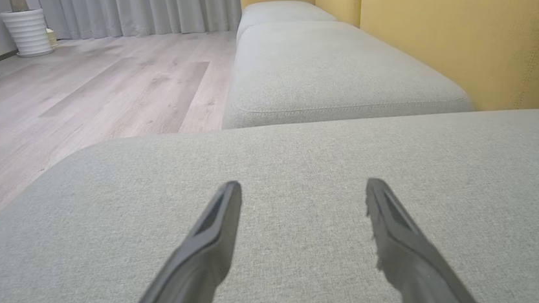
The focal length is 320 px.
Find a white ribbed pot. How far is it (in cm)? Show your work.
Position in the image: (24, 21)
Edges: (12, 36), (45, 27)
Size in pixels = sqrt((45 - 12)**2 + (36 - 27)**2) = 34 px
Actual size ~ 27.4 cm
Distance from the camera = focal length * actual size / size in pixels = 320 * 27.4 / 34 = 257.9 cm
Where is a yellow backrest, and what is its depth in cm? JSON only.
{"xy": [521, 5], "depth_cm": 60.9}
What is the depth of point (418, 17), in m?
1.00
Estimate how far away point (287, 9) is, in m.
2.03
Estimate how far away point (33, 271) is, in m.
0.26
